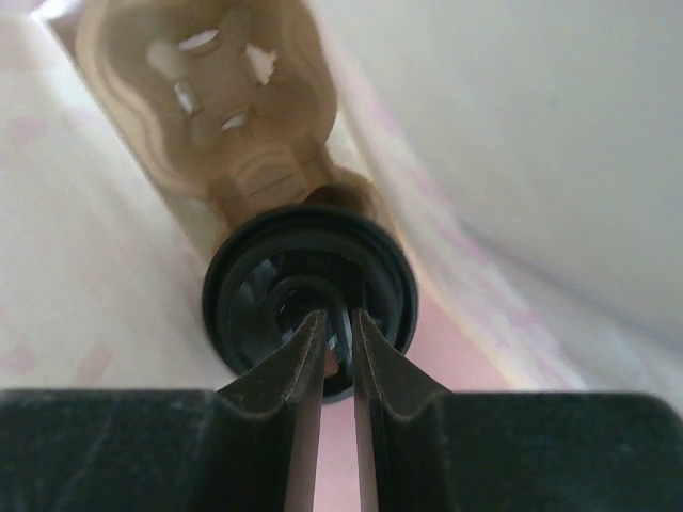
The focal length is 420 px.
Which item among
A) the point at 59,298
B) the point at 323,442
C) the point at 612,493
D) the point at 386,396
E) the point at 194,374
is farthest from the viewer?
the point at 323,442

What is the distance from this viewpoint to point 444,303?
0.390m

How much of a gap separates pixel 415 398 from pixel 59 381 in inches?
9.85

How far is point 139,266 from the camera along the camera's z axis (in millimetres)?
250

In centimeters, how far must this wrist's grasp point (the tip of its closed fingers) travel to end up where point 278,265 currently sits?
6.7

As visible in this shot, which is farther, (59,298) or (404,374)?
(59,298)

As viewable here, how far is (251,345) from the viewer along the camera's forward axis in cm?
21.4

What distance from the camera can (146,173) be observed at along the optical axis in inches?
9.38

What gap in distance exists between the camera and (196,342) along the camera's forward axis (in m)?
0.280

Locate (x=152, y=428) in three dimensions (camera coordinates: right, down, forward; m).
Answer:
(-0.014, 0.013, 0.031)

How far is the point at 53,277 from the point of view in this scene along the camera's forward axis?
22.9cm

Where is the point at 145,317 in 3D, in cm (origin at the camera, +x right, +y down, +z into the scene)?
(-12.2, 3.5, 25.9)

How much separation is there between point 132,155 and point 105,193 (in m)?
0.026

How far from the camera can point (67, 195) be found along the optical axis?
223 millimetres

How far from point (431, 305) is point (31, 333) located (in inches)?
11.68

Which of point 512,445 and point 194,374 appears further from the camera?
point 194,374

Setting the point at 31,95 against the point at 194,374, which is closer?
the point at 31,95

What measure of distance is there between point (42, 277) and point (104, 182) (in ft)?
0.202

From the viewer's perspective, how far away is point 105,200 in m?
0.233

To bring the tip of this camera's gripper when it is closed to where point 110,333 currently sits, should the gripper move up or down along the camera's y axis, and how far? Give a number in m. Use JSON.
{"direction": "down", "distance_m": 0.025}

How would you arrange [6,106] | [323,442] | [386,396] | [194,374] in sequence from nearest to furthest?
1. [386,396]
2. [6,106]
3. [194,374]
4. [323,442]

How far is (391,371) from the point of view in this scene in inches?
3.39

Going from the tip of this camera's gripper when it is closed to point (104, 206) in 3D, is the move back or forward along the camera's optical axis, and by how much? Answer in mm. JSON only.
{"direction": "forward", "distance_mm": 84}

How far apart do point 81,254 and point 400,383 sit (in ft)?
0.726

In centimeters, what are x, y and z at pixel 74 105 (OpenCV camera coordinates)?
(-13.9, -8.1, 21.5)

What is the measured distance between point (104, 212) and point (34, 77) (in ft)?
0.237

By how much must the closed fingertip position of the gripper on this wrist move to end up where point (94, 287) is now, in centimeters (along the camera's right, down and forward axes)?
(-14.2, -0.4, 9.1)
